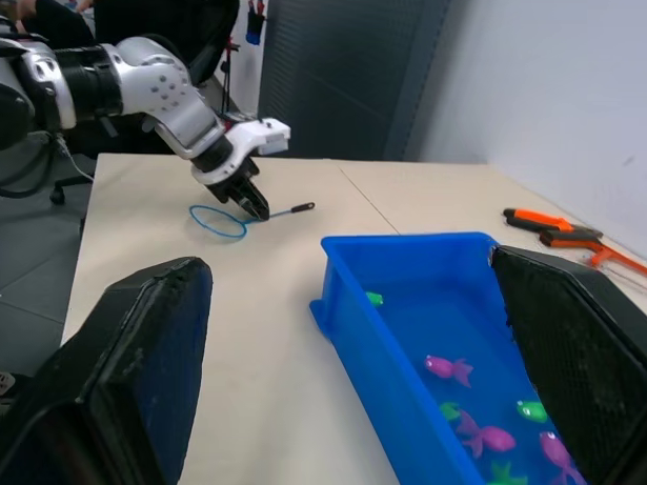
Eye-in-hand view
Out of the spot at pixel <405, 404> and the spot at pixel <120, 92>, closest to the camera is the spot at pixel <405, 404>.
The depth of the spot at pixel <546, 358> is 3 in.
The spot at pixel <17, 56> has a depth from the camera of 13 in.
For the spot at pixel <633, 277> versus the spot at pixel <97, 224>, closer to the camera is the spot at pixel <97, 224>.
